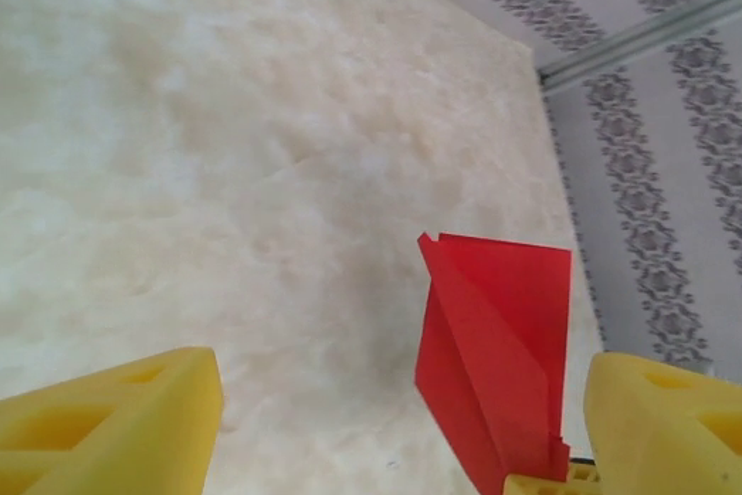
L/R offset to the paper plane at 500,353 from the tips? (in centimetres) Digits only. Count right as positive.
4.8
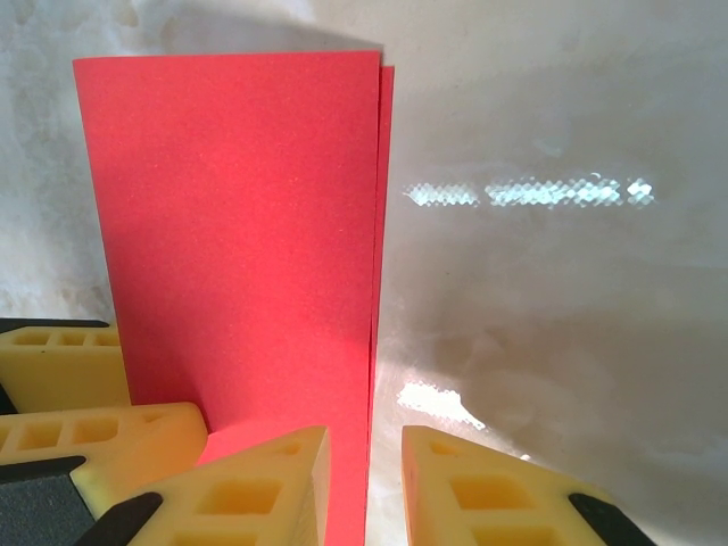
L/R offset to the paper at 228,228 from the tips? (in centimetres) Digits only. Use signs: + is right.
-3.3
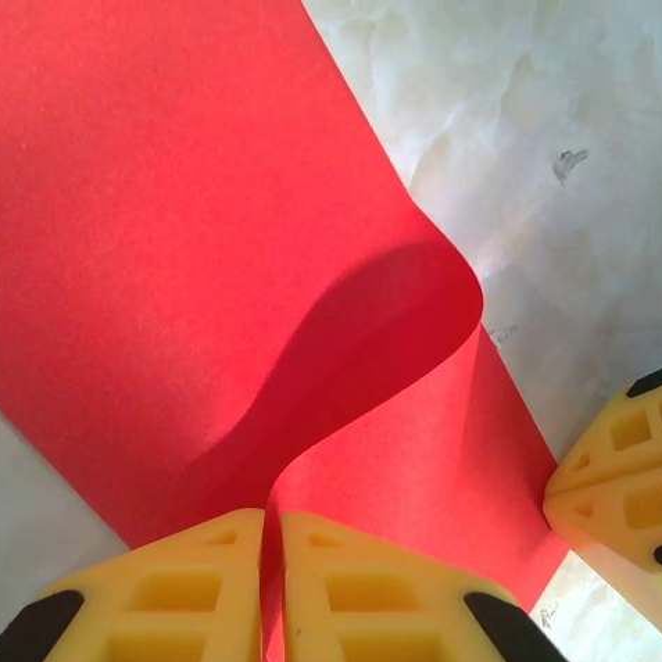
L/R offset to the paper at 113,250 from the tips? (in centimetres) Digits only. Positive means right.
-2.9
